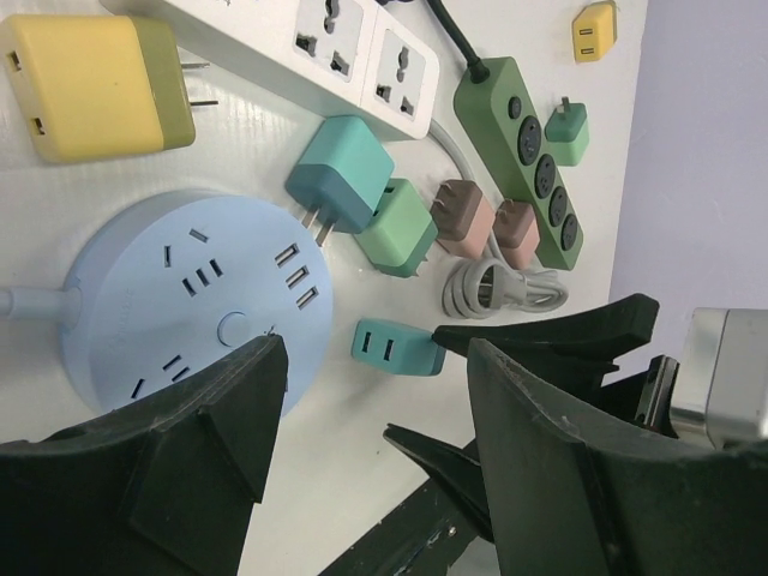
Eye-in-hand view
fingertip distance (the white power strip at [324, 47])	12.9 cm
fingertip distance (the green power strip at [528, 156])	26.1 cm
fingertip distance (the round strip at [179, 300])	7.5 cm
